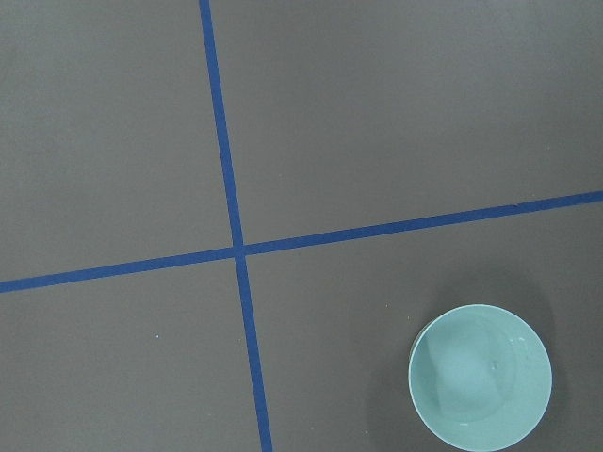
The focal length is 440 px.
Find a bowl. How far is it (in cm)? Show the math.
Position in the image: (480, 376)
Endpoints: (409, 378), (551, 378)
Apparent size = 551 - 409 = 142 px
Actual size ~ 12.4 cm
Distance = focal length * actual size / apparent size = 440 * 12.4 / 142 = 38.4 cm
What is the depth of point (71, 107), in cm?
43.1
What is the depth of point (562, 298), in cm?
42.0
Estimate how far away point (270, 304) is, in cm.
41.8
